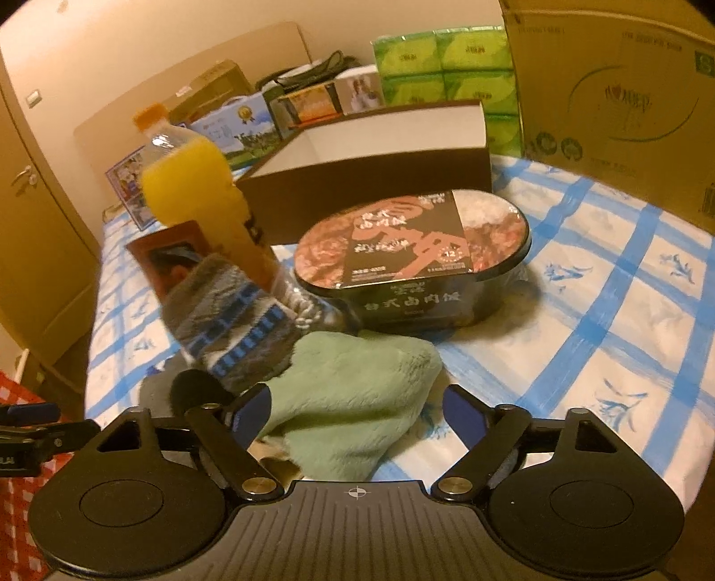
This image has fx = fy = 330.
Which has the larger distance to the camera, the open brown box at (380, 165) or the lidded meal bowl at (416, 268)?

open brown box

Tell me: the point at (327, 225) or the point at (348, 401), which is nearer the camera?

point at (348, 401)

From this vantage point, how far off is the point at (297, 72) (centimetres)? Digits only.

126.7

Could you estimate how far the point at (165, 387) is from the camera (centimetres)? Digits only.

27.9

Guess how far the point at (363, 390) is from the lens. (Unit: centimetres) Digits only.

21.6

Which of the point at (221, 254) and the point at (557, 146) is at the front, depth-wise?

point at (221, 254)

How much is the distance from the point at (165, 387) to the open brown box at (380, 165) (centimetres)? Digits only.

32.1

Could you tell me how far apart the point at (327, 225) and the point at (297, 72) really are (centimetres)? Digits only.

141.5

